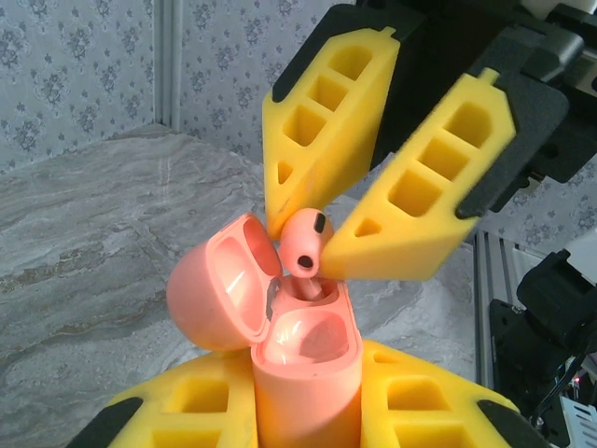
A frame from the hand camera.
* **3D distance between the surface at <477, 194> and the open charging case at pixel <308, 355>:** 55 millimeters
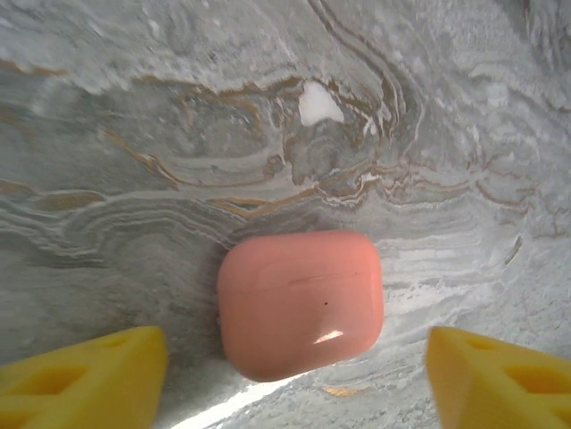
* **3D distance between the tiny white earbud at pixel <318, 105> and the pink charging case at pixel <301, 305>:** 80 millimeters
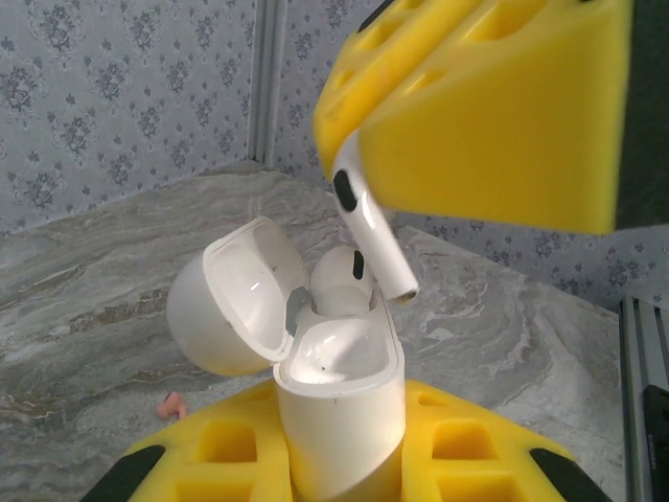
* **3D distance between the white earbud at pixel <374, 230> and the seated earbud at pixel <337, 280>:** 24 millimeters
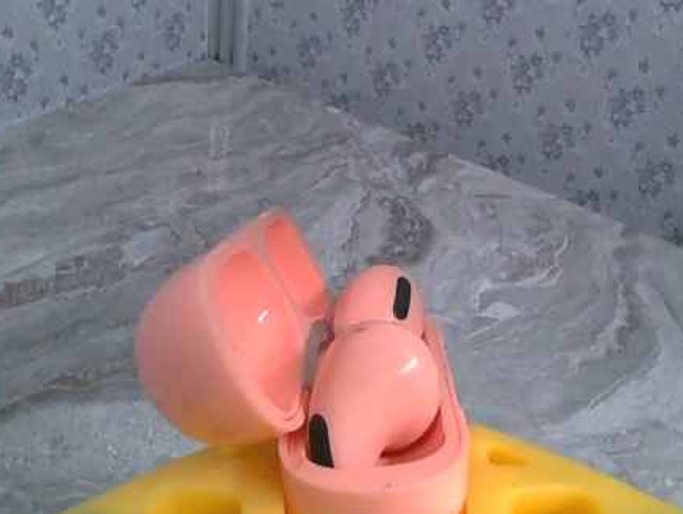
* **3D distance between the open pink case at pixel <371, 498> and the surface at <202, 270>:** 29 millimeters
